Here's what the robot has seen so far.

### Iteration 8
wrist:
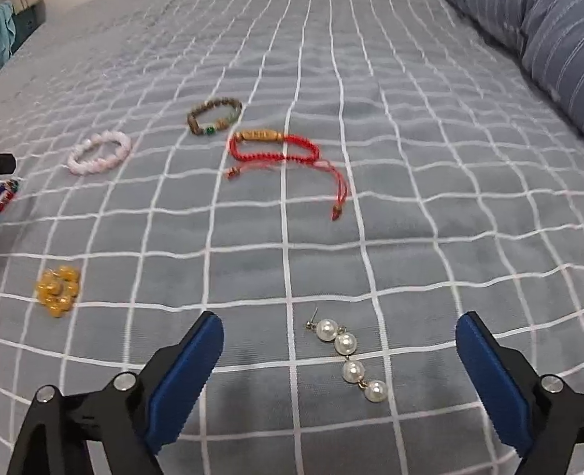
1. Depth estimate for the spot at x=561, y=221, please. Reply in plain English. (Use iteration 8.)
The camera is 18.9 centimetres from the spot at x=561, y=221.
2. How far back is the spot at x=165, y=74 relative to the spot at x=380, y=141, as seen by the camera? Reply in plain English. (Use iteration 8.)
About 13.1 centimetres.

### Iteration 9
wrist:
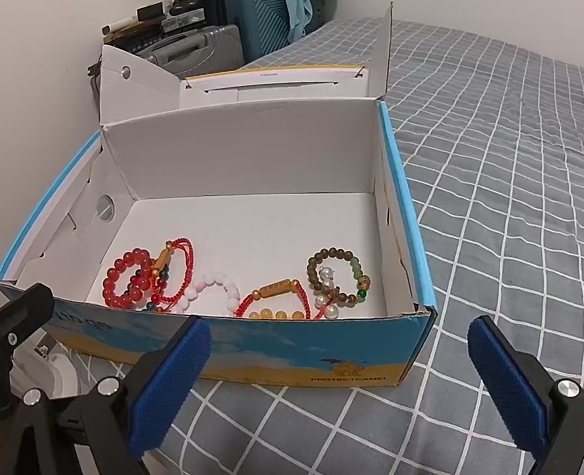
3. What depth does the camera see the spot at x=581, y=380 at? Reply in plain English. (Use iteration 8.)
12.4 centimetres or so.
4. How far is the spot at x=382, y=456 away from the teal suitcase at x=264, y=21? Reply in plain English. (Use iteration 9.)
It comes to 113.4 centimetres.
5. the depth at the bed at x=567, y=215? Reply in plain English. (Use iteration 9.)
About 30.1 centimetres from the camera.
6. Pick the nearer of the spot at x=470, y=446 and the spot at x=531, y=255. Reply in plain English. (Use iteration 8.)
The spot at x=470, y=446, by the look of it.
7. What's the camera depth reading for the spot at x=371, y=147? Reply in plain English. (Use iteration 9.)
32.2 centimetres from the camera.
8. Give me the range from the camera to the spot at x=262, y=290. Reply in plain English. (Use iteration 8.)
That's 18.3 centimetres.
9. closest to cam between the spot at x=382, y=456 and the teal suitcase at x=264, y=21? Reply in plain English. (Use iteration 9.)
That would be the spot at x=382, y=456.
